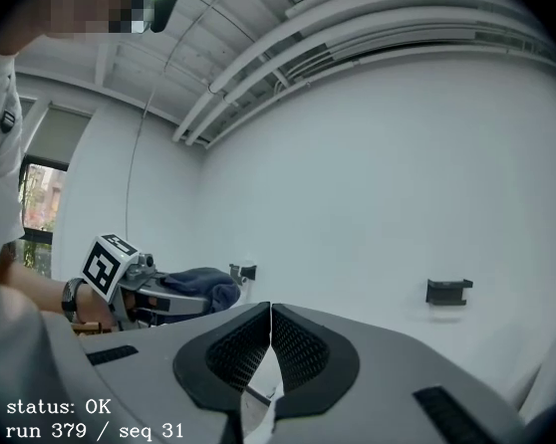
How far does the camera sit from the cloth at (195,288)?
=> 183 mm
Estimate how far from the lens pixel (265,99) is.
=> 1320 mm
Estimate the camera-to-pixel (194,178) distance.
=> 1703 mm
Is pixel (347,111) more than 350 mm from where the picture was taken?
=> yes
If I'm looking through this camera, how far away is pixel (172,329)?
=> 54 mm
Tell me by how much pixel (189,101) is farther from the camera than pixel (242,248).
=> 180 mm
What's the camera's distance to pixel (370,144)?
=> 686 mm
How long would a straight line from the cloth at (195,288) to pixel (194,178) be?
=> 1892 mm
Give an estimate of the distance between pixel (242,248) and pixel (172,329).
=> 1053 mm
